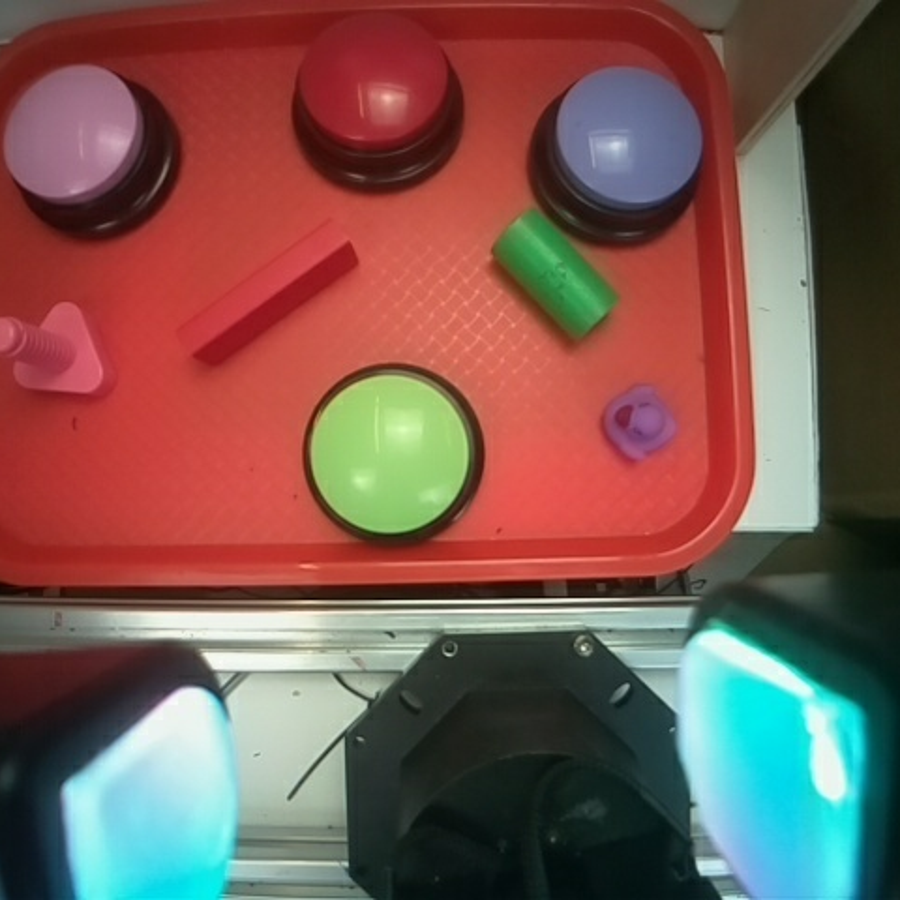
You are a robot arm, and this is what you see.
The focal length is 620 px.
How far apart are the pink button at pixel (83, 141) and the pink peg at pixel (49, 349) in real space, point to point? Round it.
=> Roughly 10 cm in a straight line.
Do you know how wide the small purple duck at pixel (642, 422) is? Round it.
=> Close to 3 cm.
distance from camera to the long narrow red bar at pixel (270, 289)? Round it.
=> Looks like 28 cm.
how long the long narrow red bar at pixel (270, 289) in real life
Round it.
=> It's 9 cm long.
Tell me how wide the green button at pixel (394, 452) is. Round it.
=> Best guess: 8 cm.
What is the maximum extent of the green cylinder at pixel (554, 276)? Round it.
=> Best guess, 6 cm.
